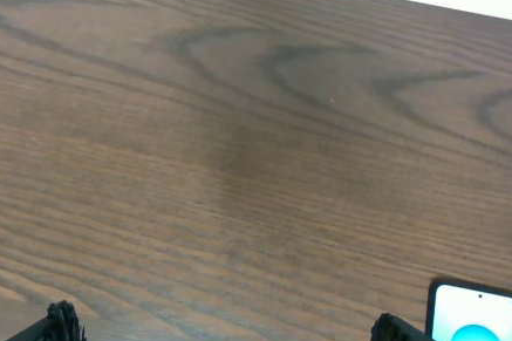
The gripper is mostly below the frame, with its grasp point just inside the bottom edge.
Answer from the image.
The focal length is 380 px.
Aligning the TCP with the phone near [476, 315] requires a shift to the right.
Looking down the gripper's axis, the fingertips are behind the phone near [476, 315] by 16.0 cm.
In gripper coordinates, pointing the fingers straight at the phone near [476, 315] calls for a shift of 20.0 cm right and 14.0 cm down.
